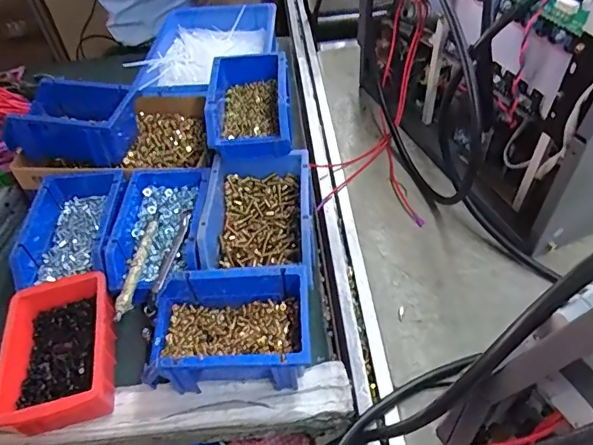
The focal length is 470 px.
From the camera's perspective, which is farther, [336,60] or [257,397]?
[336,60]

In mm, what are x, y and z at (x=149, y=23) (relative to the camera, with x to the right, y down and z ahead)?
(-361, -488, 1154)

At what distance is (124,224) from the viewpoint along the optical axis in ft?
1.81

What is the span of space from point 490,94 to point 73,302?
0.54 meters

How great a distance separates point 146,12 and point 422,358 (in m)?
1.01

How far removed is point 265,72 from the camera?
0.68 metres

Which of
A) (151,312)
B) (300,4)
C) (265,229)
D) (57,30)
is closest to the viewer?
(151,312)

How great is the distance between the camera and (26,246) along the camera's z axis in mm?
532

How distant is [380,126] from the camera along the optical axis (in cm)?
76.1

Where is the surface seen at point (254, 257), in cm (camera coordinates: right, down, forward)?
(-4.9, 4.1, 54.6)

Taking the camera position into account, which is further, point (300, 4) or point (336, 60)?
point (300, 4)

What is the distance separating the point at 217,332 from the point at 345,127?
43.4 centimetres

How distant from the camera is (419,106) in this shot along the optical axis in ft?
2.56

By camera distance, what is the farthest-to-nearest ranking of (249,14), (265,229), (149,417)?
(249,14) → (265,229) → (149,417)

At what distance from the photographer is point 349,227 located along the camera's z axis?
64.0cm

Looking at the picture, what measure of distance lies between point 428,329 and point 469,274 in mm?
94

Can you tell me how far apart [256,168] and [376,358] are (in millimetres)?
271

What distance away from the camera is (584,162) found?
46.8 cm

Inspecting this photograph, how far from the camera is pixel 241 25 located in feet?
2.87

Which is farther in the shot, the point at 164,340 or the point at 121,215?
the point at 121,215

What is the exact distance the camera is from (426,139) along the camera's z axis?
2.473 feet

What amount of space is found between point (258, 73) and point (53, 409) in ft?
1.60

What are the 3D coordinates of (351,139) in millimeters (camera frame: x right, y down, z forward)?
(89, -133, 756)
